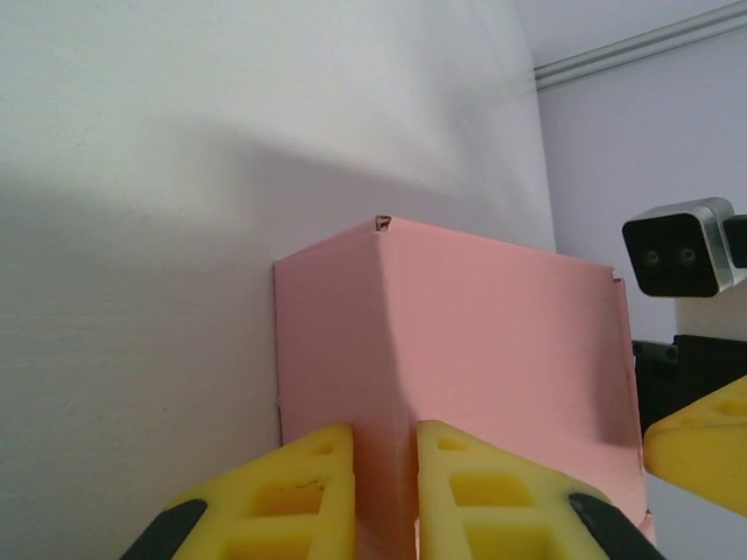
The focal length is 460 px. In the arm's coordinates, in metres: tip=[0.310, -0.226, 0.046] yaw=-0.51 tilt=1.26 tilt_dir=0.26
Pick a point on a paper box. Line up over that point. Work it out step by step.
Paper box: pixel (490, 338)
Spot straight below the gripper: (379, 449)
Error right in the image ≈ 0.035 m
Error up in the image ≈ 0.026 m
Image right, in the arm's axes = (cos(yaw), sin(yaw)) = (cos(-0.51), sin(-0.51)) = (0.873, -0.488)
Image up, in the arm's axes = (-sin(yaw), cos(yaw)) = (0.488, 0.873)
Move = error right · image right + error up · image up = 0.035 · (0.873, -0.488) + 0.026 · (0.488, 0.873) = (0.043, 0.006) m
Goal = tip + move = (0.310, -0.226) + (0.043, 0.006) = (0.353, -0.220) m
Length of the move = √(0.043² + 0.006²) = 0.043 m
Lined up already (within 0.02 m)? 0.043 ≥ 0.02, so no
